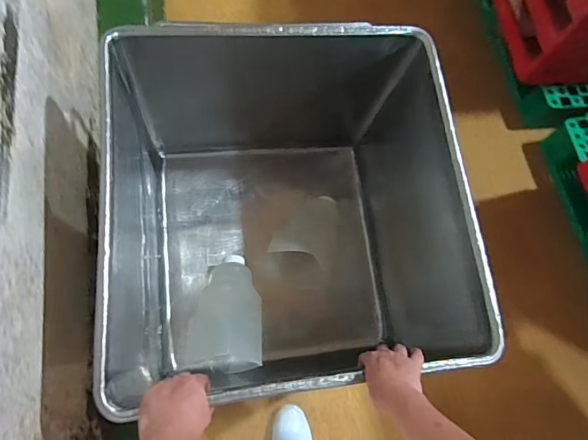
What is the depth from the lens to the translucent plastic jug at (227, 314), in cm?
105.1
